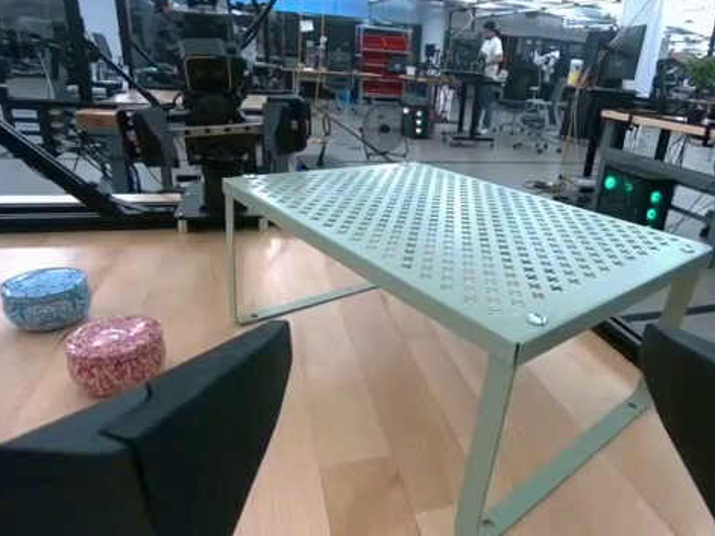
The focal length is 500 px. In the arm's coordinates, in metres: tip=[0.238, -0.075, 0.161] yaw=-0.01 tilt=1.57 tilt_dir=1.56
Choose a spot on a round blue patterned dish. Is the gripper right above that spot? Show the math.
Round blue patterned dish: at (44, 293)
Spot straight below the gripper: below the picture
Error right in the picture ~ -0.323 m
Error up in the picture ~ 0.281 m
Picture right, in the arm's axes = (cos(yaw), sin(yaw)) = (cos(-0.01), sin(-0.01)) = (1.000, -0.010)
Picture up, in the arm's axes = (-sin(yaw), cos(yaw)) = (0.010, 1.000)
Move = error right * picture right + error up * picture up = -0.323 * (1.000, -0.010) + 0.281 * (0.010, 1.000) = (-0.320, 0.284) m
Target = tip + move = (0.238, -0.075) + (-0.320, 0.284) = (-0.082, 0.209) m
Distance to move = sqrt((-0.320)**2 + 0.284**2) = 0.428 m
Lined up (within 0.02 m)? 0.428 >= 0.02, so no
